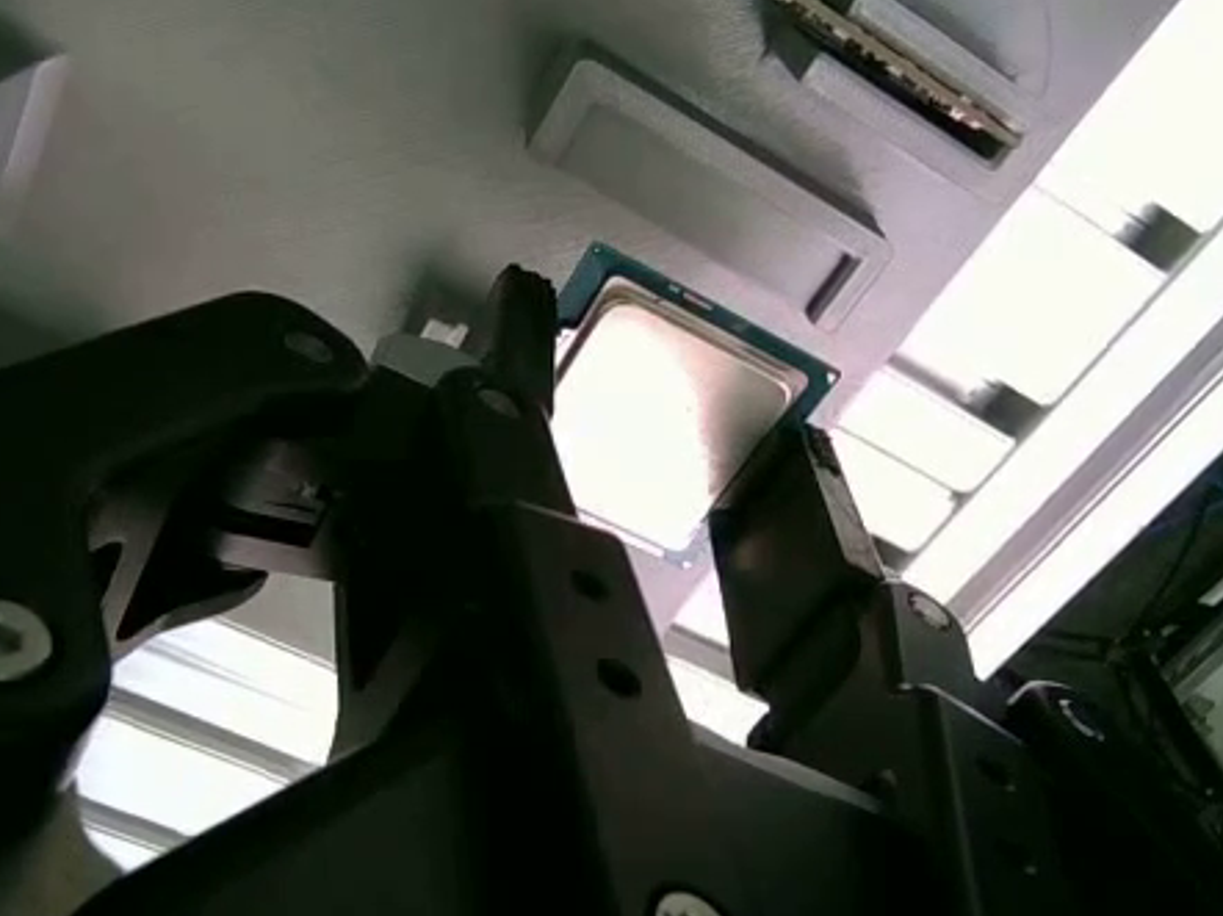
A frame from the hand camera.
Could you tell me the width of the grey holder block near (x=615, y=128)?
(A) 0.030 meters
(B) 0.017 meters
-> B
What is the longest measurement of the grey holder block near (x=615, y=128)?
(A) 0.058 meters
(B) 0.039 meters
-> A
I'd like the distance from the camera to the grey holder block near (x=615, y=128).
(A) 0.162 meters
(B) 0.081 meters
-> A
